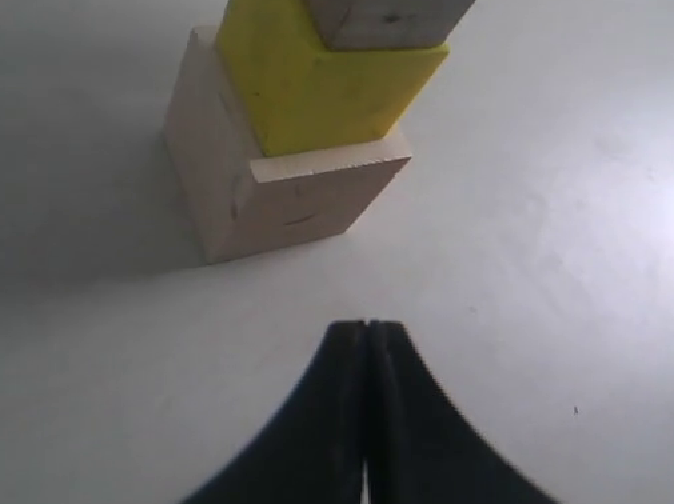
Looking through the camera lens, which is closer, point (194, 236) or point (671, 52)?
point (194, 236)

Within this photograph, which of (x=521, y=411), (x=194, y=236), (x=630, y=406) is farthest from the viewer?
(x=630, y=406)

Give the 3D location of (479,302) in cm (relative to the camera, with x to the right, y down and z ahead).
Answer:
(8.2, 2.9, 37.9)

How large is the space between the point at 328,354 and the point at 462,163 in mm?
340

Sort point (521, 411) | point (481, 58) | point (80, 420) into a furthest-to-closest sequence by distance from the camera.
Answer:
point (481, 58) → point (521, 411) → point (80, 420)

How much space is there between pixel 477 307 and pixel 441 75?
17.5cm

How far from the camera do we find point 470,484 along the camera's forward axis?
0.071 meters

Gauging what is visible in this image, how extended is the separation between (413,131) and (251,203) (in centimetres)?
18.0

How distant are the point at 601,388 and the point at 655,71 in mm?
328

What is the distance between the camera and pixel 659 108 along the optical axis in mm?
544

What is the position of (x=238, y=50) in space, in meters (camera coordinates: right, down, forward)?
(-0.040, -0.081, 0.260)

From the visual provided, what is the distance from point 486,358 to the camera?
14.34 inches

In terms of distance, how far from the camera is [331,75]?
0.226 m

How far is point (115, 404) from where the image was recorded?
283 mm

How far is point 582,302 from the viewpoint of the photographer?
41.1 cm

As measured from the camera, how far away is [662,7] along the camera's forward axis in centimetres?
62.6

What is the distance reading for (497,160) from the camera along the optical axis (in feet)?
1.436

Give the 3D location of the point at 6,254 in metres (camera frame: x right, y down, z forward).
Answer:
(-0.141, 0.000, 0.291)

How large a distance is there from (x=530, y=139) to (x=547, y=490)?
235mm

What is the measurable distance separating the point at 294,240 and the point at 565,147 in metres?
0.242

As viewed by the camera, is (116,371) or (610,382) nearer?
(116,371)

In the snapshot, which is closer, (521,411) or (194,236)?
(194,236)

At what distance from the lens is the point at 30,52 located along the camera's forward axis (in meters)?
0.336
